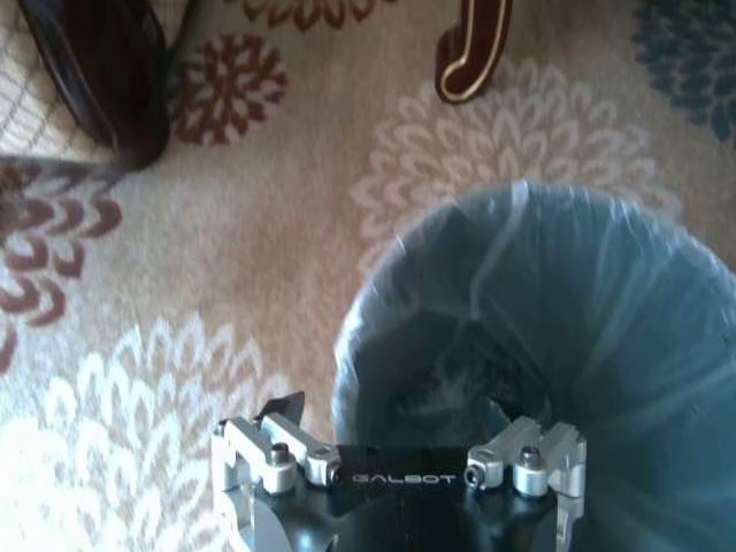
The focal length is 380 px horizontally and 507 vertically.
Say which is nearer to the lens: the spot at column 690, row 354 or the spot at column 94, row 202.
The spot at column 690, row 354.

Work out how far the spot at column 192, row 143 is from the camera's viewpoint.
65.0 centimeters.

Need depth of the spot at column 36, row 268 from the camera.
55.8 centimeters.

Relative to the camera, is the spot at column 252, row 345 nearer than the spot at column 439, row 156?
Yes.

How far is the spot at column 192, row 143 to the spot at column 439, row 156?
42.7 centimeters.

